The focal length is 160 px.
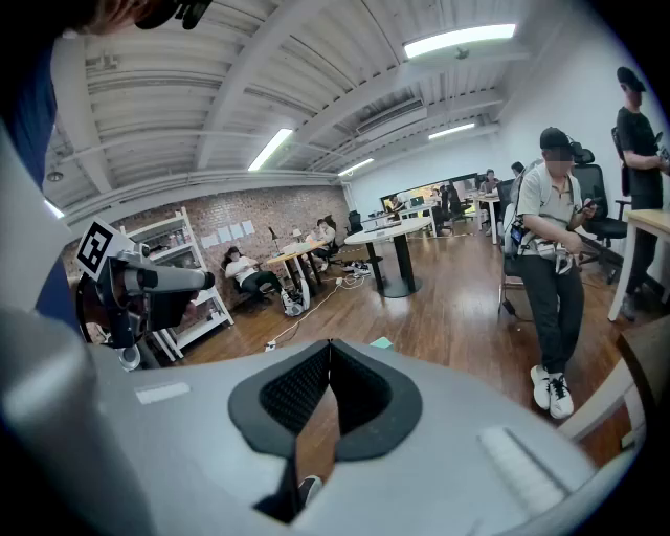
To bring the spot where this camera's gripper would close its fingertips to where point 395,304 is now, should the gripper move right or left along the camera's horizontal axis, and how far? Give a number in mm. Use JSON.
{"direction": "right", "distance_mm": 612}

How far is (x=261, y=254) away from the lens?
3269 mm

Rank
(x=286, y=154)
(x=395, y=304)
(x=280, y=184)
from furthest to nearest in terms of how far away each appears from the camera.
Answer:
(x=280, y=184)
(x=286, y=154)
(x=395, y=304)

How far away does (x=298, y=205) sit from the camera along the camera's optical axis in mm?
4129

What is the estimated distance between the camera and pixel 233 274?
8.108 ft

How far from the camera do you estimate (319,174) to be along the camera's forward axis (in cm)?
409.3

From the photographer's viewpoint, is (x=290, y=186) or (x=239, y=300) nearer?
(x=239, y=300)

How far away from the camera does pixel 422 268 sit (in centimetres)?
196.8

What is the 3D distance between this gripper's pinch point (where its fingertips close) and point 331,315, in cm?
163.3

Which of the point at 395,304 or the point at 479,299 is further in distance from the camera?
the point at 395,304

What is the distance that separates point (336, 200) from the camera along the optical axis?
17.561 ft

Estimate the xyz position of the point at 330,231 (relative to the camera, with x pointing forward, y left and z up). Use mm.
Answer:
(3047, 66, 623)

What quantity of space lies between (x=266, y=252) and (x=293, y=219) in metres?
1.197

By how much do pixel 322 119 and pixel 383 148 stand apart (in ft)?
8.709

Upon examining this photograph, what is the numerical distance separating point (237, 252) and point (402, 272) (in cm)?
273.9

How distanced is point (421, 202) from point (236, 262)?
162.80 inches

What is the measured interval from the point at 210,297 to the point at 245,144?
8.757 feet

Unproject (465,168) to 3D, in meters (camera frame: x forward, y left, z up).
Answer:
(3.074, -3.480, 2.533)

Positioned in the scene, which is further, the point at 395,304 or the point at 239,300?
the point at 239,300

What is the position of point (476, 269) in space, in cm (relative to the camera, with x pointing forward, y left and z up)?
(143.0, -162.0, -6.6)

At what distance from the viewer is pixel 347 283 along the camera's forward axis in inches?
91.83

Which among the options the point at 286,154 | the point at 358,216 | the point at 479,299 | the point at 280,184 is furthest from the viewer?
the point at 358,216

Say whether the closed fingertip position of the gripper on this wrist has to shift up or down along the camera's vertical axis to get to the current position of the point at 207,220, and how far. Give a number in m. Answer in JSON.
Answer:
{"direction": "up", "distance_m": 0.870}

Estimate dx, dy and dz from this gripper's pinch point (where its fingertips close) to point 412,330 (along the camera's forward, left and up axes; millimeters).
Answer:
(971, -610, -454)

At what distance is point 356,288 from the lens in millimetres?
2075

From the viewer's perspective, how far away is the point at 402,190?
433.4cm

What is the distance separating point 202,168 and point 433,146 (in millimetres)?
5308
